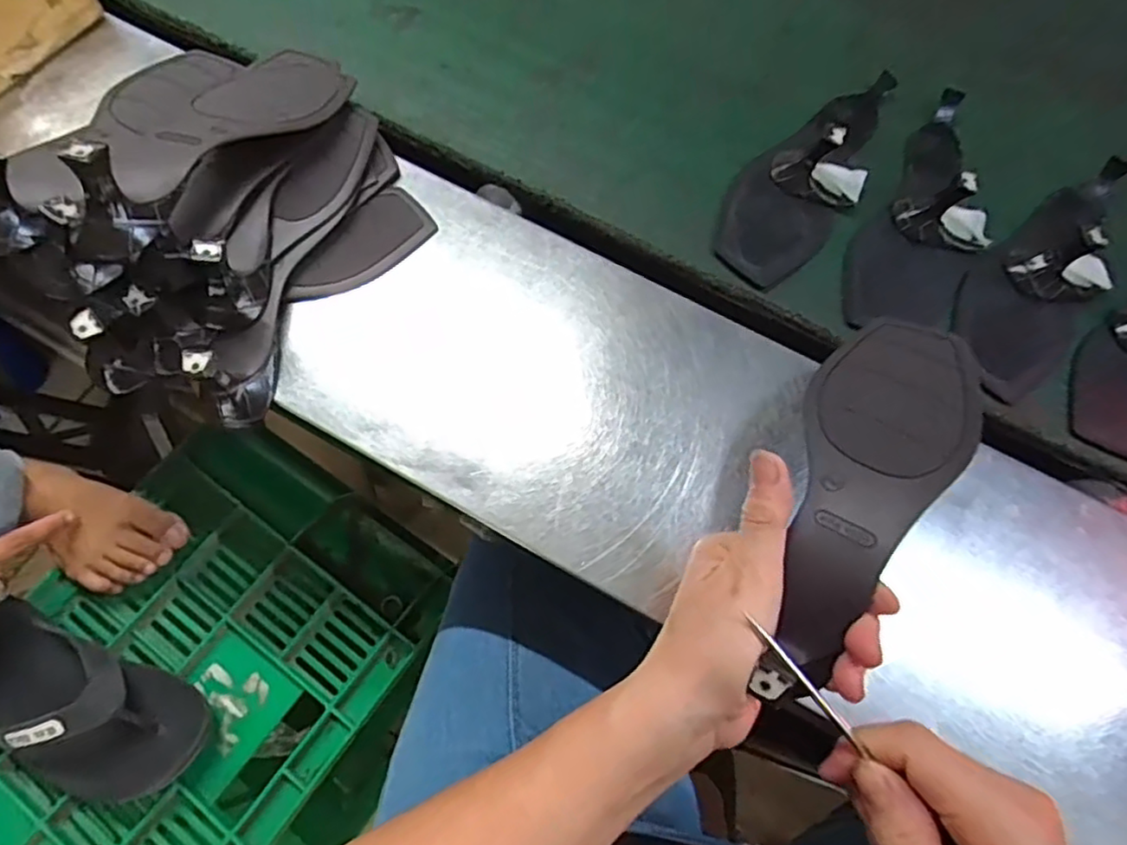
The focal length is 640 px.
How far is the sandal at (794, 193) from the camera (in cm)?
48.1
